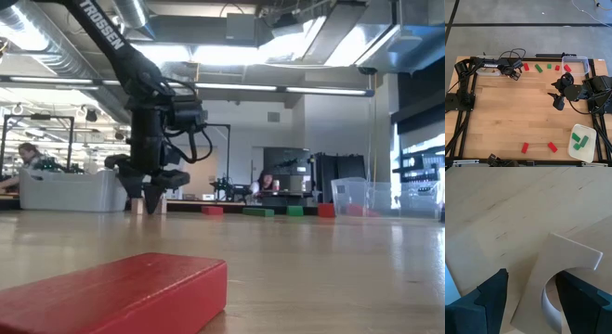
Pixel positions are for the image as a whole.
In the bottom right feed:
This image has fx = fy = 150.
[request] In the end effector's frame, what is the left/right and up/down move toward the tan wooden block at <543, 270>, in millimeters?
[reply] 7 right and 11 up
